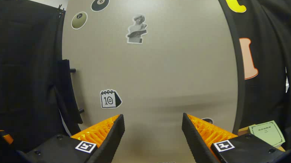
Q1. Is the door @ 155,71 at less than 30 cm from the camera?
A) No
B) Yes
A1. B

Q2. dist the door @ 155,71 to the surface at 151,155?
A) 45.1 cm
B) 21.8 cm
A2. B

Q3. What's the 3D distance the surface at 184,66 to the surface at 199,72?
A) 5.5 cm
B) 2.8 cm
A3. B

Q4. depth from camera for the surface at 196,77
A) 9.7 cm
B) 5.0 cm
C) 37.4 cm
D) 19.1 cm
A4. D

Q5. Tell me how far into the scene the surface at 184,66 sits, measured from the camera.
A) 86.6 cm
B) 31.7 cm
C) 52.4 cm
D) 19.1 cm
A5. D

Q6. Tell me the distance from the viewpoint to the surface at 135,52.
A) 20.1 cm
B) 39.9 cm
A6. A

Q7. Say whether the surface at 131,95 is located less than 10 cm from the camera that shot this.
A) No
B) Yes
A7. A

